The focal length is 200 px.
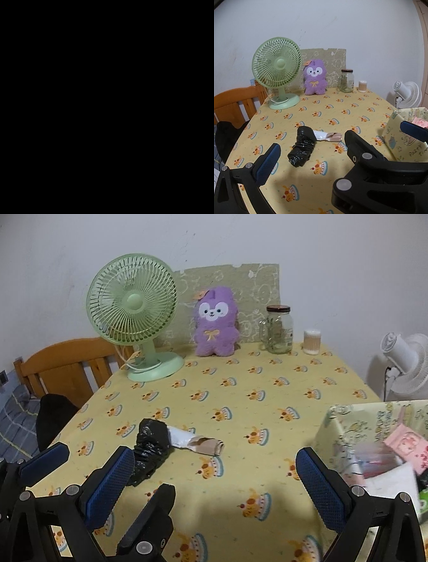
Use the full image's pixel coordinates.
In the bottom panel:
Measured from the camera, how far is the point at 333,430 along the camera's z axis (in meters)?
0.15

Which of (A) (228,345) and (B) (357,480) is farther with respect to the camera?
(A) (228,345)

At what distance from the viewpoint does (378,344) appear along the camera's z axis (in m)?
0.60

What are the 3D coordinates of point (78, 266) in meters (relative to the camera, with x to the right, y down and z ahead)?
(-0.549, -0.497, 0.536)

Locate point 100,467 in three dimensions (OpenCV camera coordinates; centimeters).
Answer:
(-18.2, 12.5, 25.5)

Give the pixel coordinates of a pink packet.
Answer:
(413,450)

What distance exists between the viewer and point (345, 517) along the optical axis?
0.05 m

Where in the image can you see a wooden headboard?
(69, 361)

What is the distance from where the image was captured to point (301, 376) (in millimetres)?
430

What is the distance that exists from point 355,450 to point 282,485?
0.10 meters

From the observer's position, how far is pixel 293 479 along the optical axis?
212mm

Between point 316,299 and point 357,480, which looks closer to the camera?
point 357,480

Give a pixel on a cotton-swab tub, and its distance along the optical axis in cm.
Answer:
[312,340], 52.3 cm

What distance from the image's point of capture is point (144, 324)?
0.41 meters

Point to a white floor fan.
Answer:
(413, 365)

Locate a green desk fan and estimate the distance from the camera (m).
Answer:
(135, 313), 0.373 m

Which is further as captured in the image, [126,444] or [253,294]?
[253,294]

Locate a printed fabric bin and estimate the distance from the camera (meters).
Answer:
[337,429], 0.147 meters

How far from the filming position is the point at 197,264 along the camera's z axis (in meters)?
0.55

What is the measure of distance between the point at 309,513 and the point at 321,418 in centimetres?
17.6

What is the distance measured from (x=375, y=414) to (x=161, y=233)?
0.73 meters

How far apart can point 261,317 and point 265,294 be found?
82 mm

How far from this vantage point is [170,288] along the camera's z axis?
15.81 inches
